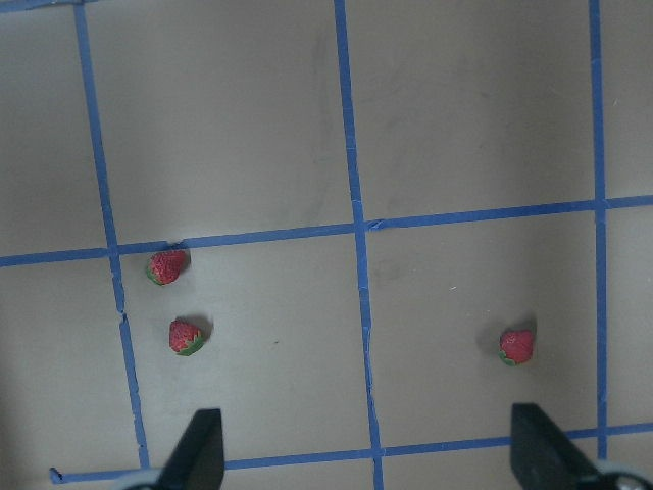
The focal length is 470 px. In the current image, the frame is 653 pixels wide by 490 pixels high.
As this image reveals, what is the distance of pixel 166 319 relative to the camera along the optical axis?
1.573ft

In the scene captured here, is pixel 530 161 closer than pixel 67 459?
Yes

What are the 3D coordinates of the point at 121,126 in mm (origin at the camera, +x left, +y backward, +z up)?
(198, -455, 116)

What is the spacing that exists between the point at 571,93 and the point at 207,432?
0.462 m

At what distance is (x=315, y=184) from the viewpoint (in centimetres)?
46.2

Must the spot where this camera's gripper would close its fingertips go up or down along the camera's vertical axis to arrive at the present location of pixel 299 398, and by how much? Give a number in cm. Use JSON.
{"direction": "down", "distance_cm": 9.9}

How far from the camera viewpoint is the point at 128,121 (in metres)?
0.454

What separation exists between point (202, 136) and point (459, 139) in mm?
248

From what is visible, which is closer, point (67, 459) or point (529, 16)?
point (529, 16)

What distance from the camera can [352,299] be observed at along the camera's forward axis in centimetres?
47.7

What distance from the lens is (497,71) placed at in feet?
1.474

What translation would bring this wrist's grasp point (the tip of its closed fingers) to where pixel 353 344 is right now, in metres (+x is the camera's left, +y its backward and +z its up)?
(-0.014, -0.323, -0.042)

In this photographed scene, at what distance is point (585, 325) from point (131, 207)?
0.471 metres

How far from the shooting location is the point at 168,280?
0.451 meters

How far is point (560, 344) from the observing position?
485 mm

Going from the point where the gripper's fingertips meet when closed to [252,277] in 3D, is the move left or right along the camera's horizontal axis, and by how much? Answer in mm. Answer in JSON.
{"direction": "left", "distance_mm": 88}

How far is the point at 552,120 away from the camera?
45.5 cm

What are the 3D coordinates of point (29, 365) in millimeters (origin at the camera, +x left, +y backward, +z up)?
(306, -483, -122)

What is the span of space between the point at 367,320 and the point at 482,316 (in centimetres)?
11.6

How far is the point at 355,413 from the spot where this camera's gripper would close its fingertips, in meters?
0.352

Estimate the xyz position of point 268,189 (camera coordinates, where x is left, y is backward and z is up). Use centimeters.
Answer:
(5.8, -46.3, 5.6)

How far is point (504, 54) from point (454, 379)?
32.3 cm

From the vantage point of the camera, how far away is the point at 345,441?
496 mm

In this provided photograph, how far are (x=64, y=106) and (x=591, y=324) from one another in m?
0.563

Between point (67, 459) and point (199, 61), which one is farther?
point (67, 459)
